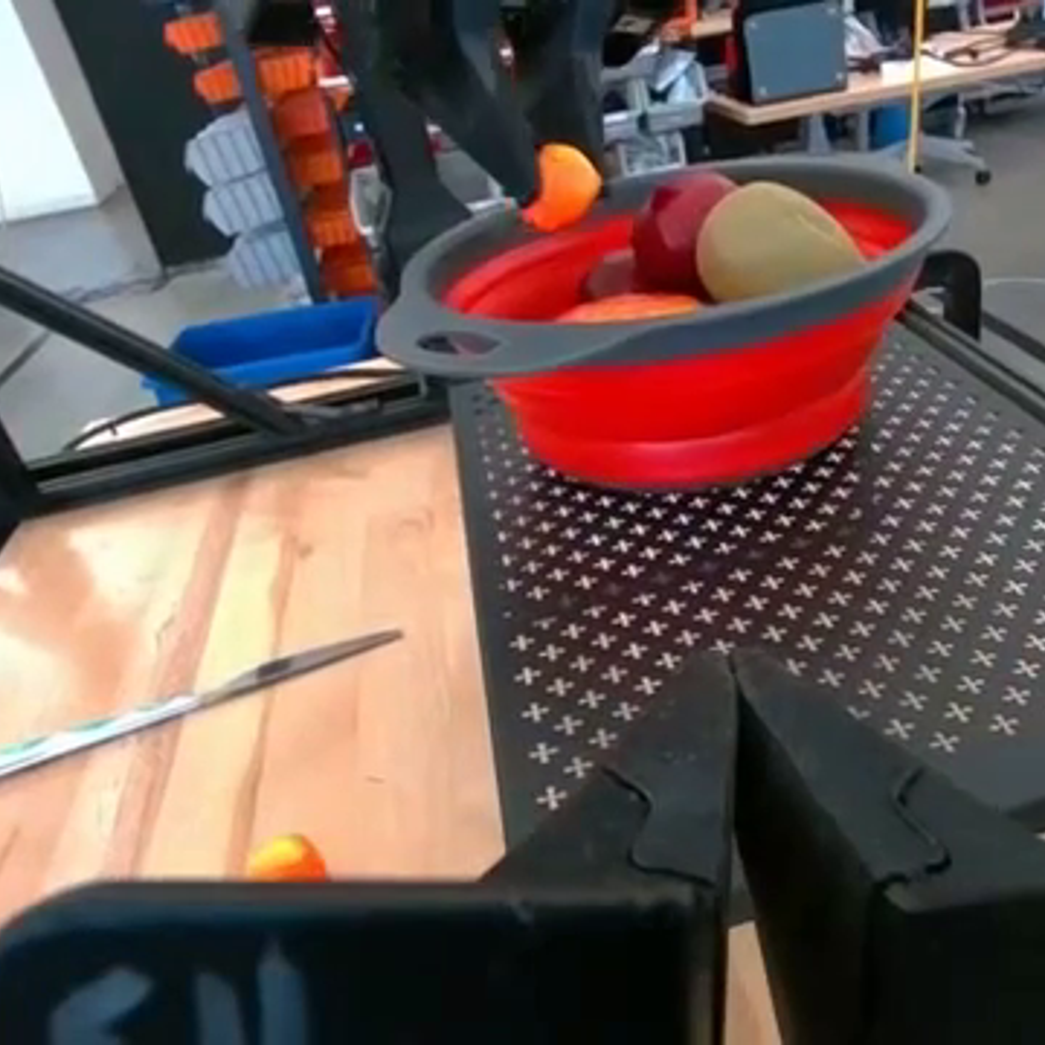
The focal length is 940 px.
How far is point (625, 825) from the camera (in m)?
0.064
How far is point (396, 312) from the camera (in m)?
0.317
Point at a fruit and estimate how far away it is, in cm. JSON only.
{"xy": [779, 245], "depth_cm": 31.0}
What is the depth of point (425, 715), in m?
0.470
